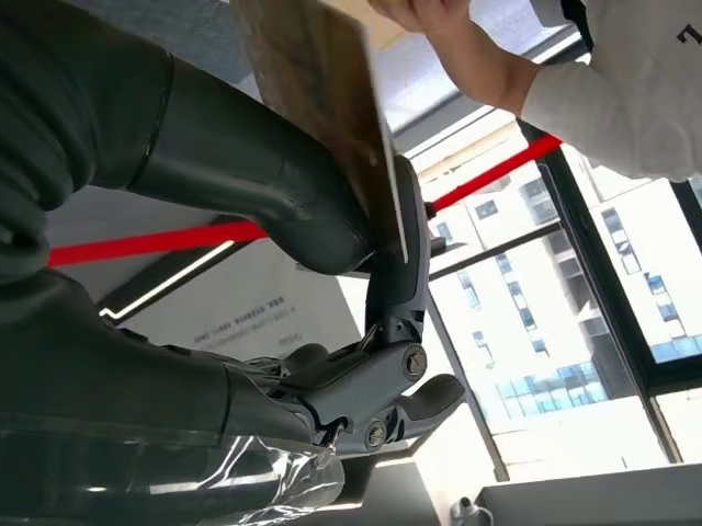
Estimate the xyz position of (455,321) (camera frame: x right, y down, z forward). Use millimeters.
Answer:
(956, 534, 4244)

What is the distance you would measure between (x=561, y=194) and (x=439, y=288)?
1.365m

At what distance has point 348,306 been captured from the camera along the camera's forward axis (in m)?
3.364

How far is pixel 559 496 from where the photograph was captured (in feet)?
11.013

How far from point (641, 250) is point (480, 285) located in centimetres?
127.1

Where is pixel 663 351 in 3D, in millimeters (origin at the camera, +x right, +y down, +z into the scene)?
(2248, 637, 3249)

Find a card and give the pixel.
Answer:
(337, 103)

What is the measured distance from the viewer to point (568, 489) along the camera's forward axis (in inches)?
130.99

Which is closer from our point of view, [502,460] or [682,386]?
[682,386]

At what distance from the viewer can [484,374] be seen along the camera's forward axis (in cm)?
415.8

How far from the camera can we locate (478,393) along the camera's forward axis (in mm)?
4208

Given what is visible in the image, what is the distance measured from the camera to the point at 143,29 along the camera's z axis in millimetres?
1550

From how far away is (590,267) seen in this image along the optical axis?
10.976ft

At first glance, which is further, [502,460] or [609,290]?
[502,460]

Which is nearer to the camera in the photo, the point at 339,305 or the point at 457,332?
the point at 339,305

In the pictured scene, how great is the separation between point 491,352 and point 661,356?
4.283 feet

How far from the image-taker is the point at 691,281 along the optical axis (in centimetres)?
311.6

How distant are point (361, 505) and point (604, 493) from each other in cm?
176.1
